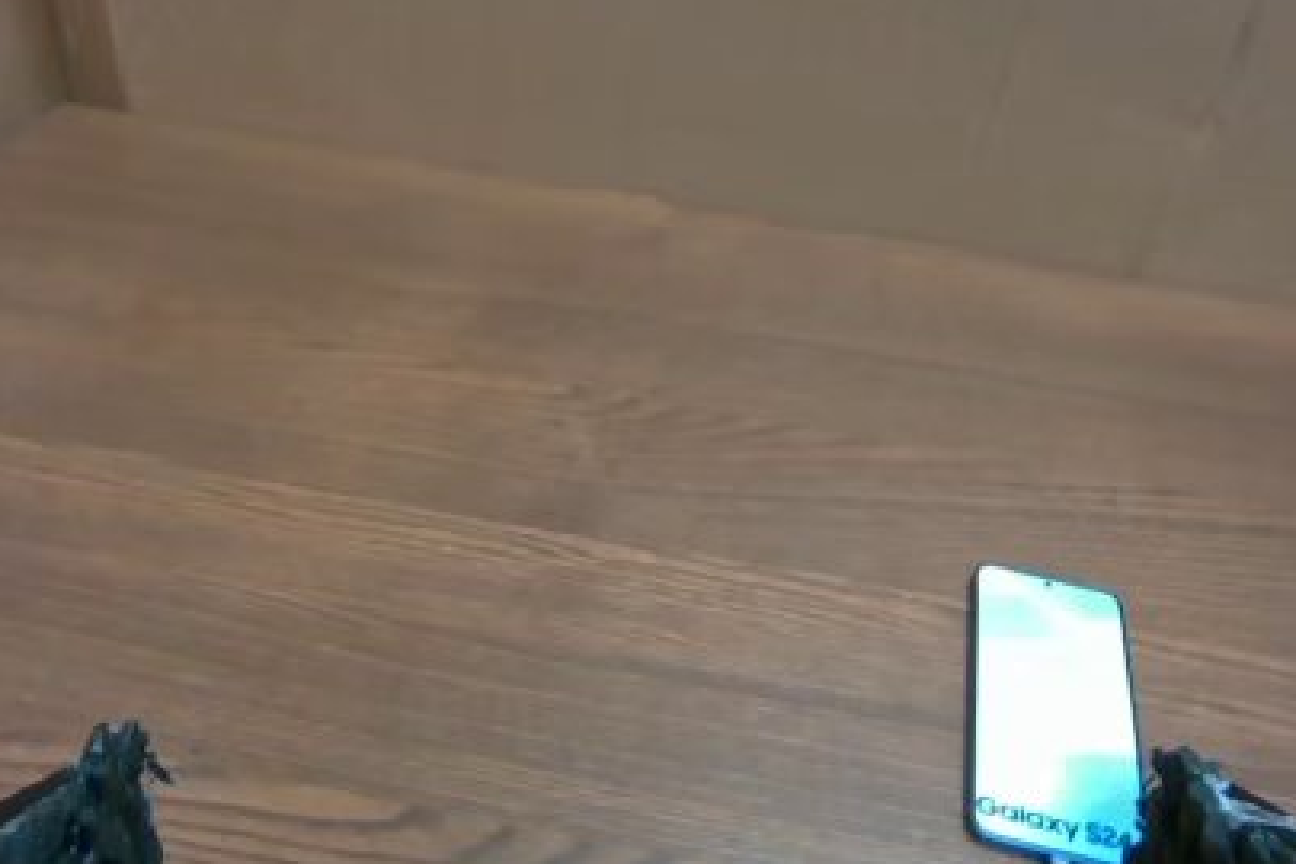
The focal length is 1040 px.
the phone @ (1057, 782) span across - 7.8 centimeters.
the phone @ (1057, 782) camera range - 44.9 centimeters.
